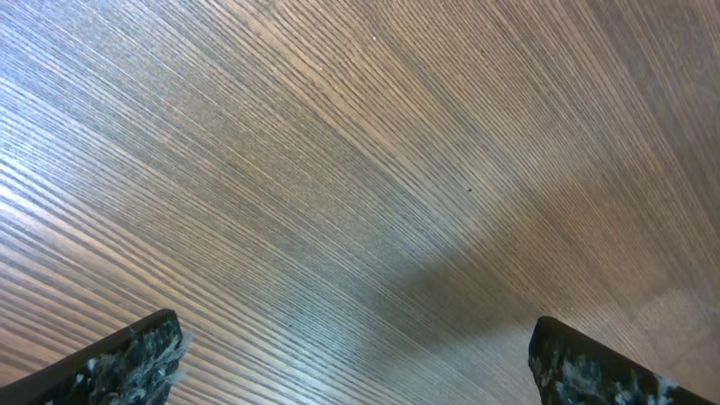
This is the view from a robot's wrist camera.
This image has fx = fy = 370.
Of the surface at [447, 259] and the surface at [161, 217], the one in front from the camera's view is the surface at [161, 217].
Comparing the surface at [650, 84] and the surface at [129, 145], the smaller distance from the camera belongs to the surface at [129, 145].
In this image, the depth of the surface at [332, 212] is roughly 22.6cm.
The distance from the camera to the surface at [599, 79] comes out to 23.4cm.
